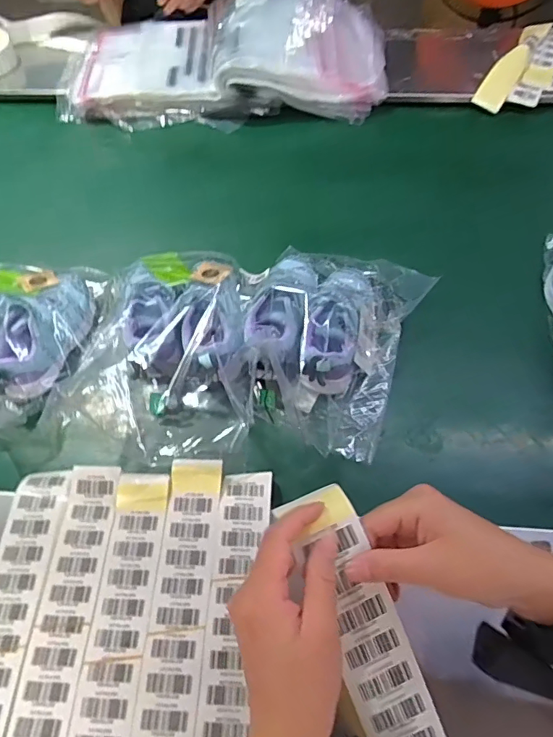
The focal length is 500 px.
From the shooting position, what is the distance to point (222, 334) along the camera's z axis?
1.915ft

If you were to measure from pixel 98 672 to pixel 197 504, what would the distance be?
16.1 cm

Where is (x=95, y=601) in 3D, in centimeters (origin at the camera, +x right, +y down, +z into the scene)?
(-16.5, 21.2, 46.0)

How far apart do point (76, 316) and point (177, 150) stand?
0.436 m

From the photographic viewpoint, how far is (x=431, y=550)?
329 millimetres

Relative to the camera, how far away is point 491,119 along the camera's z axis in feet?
2.625

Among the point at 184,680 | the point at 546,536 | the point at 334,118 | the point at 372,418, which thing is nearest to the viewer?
the point at 184,680

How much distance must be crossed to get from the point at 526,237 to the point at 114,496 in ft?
2.039

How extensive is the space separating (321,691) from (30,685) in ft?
0.916

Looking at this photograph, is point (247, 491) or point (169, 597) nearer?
point (169, 597)

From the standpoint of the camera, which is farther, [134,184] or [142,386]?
[134,184]

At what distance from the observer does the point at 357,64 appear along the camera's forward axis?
87.1cm

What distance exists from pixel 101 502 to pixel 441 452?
36.8 cm

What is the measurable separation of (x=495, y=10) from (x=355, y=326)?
909mm

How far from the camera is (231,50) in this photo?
2.749ft

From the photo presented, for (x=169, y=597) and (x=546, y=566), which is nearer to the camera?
(x=546, y=566)

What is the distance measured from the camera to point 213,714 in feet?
1.340

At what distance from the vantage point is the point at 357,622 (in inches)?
13.42

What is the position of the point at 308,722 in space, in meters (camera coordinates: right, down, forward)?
(0.018, 0.202, 0.289)

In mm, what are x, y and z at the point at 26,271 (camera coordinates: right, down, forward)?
(-332, -128, 669)

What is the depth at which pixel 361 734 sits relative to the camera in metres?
0.340

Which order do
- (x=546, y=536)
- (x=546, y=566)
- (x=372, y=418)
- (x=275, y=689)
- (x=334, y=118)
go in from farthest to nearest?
1. (x=334, y=118)
2. (x=372, y=418)
3. (x=546, y=536)
4. (x=546, y=566)
5. (x=275, y=689)

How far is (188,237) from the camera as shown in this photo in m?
0.977
